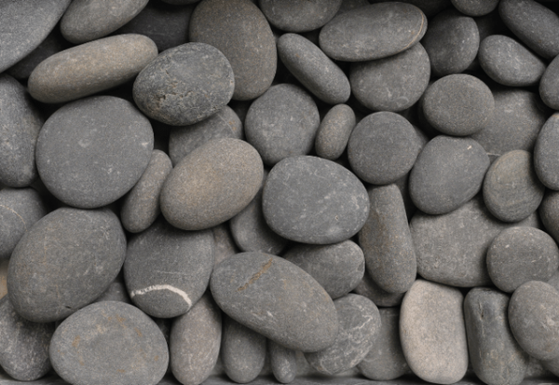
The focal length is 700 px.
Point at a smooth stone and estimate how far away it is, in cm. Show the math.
Pixel: (457, 243)
Endpoints: (417, 261), (534, 214)
Span in the image = √((534 - 417)² + (261 - 214)²) = 126 px
Real span ≈ 6.5 cm
Depth = focal length × real span / span in the image = 700 × 6.5 / 126 = 36.1 cm
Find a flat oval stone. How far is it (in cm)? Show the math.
Pixel: (90, 68)
Endpoints: (29, 89), (156, 46)
Span in the image = √((156 - 29)² + (89 - 46)²) = 134 px
Real span ≈ 6.2 cm
Depth = focal length × real span / span in the image = 700 × 6.2 / 134 = 32.4 cm
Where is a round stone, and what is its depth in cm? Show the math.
Pixel: (93, 151)
Endpoints: (45, 185), (144, 116)
Span in the image = √((144 - 45)² + (185 - 116)²) = 121 px
Real span ≈ 5.8 cm
Depth = focal length × real span / span in the image = 700 × 5.8 / 121 = 33.6 cm
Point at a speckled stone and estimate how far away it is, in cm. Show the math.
Pixel: (276, 300)
Endpoints: (215, 268), (336, 334)
Span in the image = √((336 - 215)² + (334 - 268)²) = 138 px
Real span ≈ 6.7 cm
Depth = focal length × real span / span in the image = 700 × 6.7 / 138 = 34.0 cm
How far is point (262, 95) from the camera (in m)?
0.367
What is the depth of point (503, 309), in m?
0.355
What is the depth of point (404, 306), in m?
0.363
